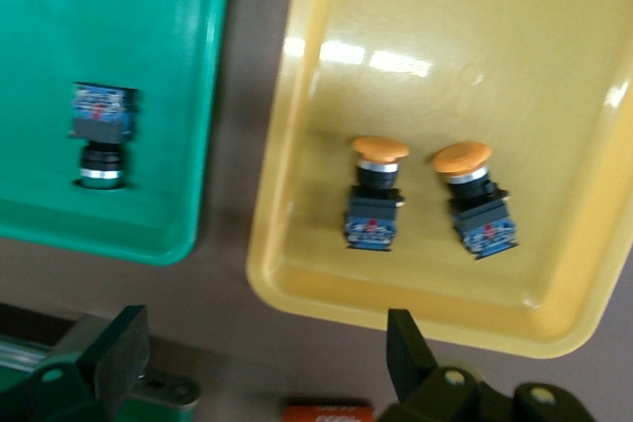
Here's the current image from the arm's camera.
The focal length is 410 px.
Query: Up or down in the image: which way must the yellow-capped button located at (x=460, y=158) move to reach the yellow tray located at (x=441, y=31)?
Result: up
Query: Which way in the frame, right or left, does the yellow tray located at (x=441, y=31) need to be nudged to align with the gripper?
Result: left
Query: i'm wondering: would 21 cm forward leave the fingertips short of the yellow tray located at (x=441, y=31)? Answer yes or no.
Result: no
